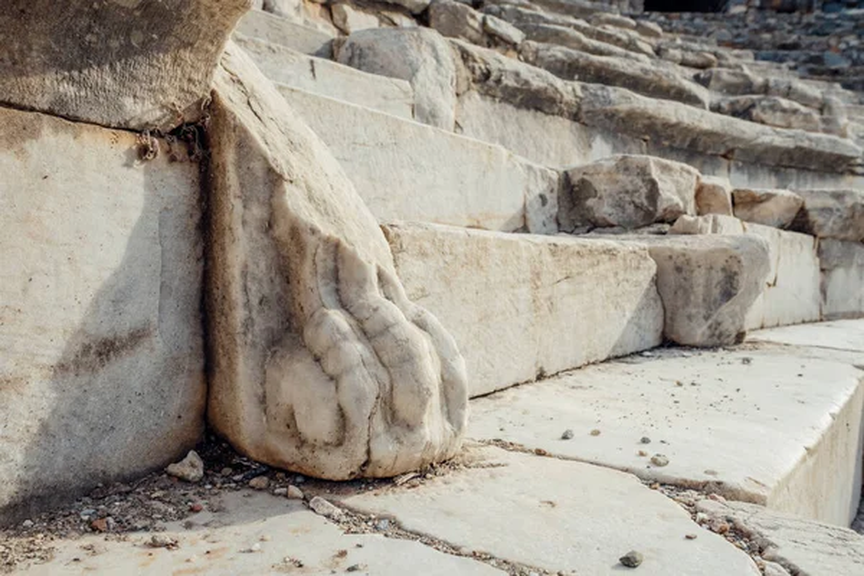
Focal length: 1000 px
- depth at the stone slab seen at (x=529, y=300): 2.71 meters.
